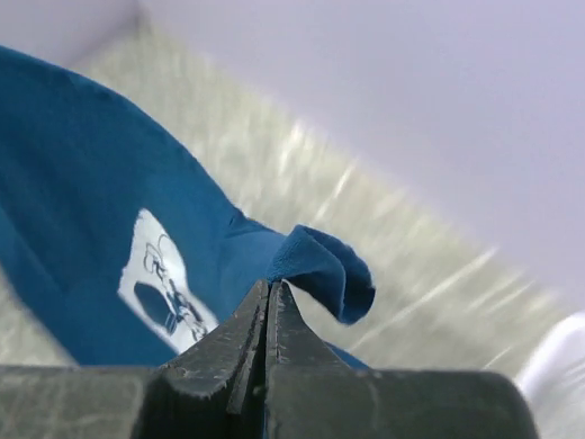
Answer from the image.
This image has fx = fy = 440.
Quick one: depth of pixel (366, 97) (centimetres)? 59.8
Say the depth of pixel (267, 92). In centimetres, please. 78.1
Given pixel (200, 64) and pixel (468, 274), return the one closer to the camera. pixel (468, 274)
